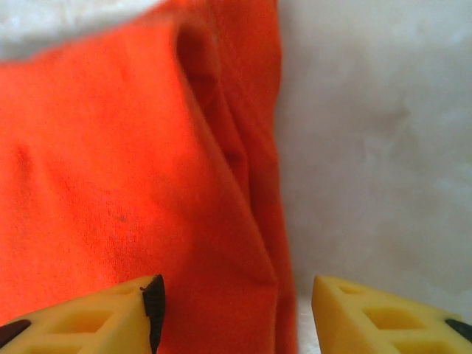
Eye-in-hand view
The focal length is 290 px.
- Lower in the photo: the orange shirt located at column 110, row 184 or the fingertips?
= the fingertips
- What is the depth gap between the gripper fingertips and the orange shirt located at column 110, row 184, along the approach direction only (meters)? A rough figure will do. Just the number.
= 0.03
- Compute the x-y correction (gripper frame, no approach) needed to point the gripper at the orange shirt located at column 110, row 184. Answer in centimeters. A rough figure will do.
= left: 5, then up: 2
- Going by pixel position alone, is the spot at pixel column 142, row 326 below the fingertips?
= yes
